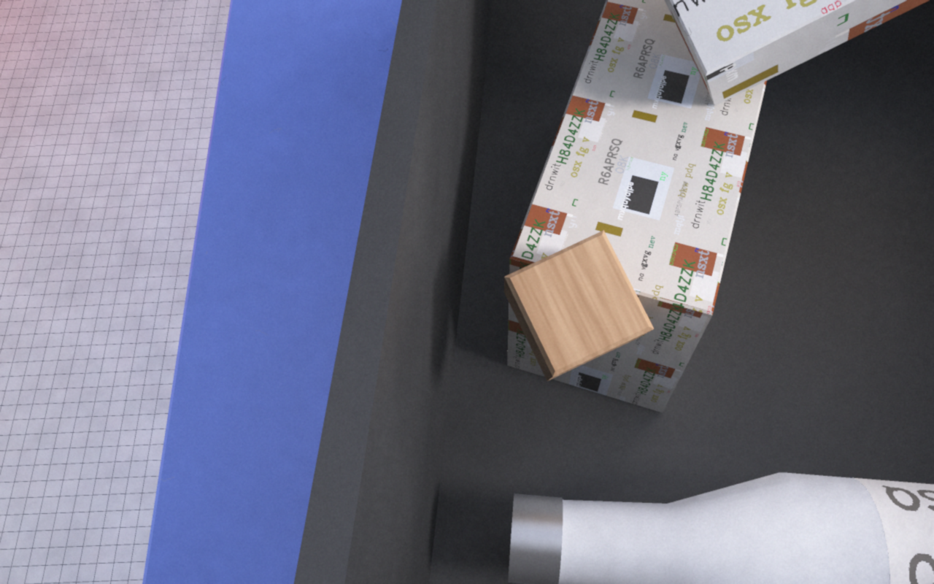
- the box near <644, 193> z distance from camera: 280 millimeters
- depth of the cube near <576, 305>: 234 millimeters
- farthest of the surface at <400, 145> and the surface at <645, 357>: the surface at <645, 357>
